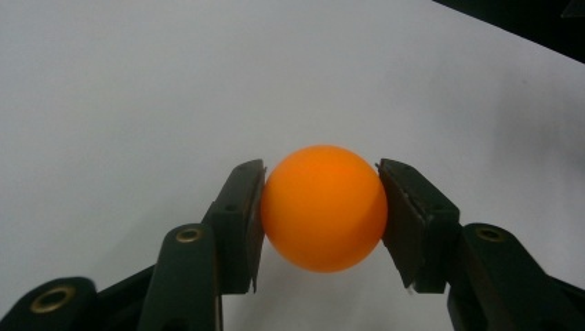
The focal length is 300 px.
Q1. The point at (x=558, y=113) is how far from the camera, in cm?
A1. 24.8

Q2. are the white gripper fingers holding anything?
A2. the gripper fingers are actually black or dark, and they're holding a ball.

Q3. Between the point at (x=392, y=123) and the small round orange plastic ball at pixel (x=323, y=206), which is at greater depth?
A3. point at (x=392, y=123)

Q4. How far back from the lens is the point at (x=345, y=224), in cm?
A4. 6.9

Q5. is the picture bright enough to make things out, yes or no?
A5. yes

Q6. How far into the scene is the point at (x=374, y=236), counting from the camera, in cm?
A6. 7.6

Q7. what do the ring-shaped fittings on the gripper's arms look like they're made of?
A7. brass-coloured metal

